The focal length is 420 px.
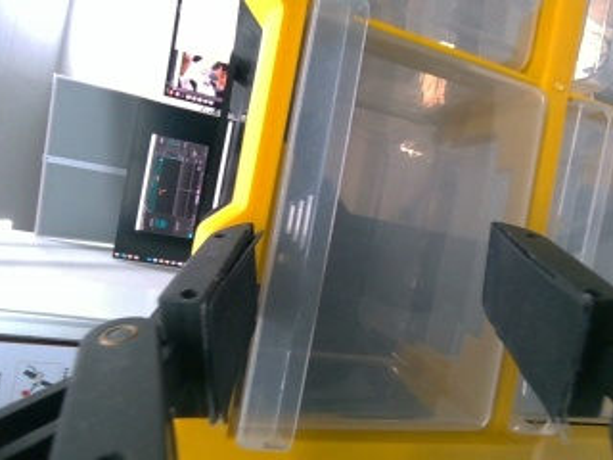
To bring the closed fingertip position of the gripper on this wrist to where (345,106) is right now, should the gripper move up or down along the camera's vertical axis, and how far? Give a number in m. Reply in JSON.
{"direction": "up", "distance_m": 0.040}

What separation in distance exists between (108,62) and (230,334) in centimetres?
433.2

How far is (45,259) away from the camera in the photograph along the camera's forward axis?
4.586 ft

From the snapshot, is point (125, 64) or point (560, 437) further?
point (125, 64)

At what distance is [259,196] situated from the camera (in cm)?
10.9

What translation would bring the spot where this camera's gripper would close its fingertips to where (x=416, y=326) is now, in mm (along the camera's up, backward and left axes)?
(-24, -21, -20)

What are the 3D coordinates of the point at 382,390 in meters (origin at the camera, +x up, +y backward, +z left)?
(-0.051, -0.130, -0.024)

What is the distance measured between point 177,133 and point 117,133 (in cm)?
38.7

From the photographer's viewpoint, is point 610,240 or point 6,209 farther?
point 6,209

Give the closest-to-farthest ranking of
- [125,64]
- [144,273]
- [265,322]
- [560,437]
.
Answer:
1. [265,322]
2. [560,437]
3. [144,273]
4. [125,64]

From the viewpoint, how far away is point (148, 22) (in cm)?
379.1

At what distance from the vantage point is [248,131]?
116 mm

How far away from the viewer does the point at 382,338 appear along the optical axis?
0.133 metres

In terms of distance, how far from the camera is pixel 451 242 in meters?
0.135

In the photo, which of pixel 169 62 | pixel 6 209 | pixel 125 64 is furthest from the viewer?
pixel 125 64

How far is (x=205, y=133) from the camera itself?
1.596m

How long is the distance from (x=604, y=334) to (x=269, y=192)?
0.078 m

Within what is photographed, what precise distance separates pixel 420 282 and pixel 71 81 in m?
2.030

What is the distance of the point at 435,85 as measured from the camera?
13.3 cm

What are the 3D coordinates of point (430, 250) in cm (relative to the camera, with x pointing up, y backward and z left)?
(-0.7, -13.5, -4.1)

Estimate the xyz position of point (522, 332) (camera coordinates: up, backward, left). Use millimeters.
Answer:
(-22, -85, -45)

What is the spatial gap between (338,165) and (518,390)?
9.7cm

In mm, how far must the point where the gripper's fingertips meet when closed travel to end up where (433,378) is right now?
53

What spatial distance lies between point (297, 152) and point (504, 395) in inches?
4.11

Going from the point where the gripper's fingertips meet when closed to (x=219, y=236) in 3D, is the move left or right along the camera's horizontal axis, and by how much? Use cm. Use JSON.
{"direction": "left", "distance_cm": 3.4}

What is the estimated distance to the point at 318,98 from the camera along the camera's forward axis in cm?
11.0
